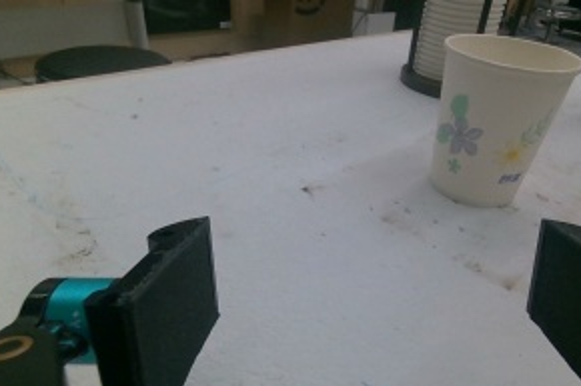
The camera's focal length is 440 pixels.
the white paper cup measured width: 5.6 cm
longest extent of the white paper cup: 9.9 cm
